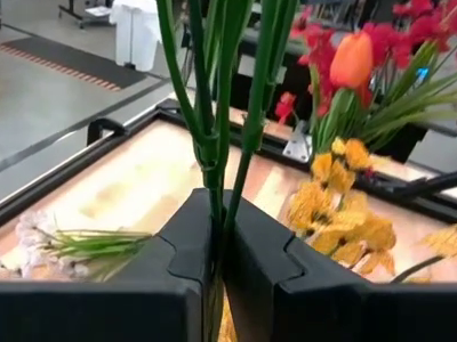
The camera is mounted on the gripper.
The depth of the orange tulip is 0.302 metres.
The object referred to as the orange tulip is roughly 0.044 metres long.
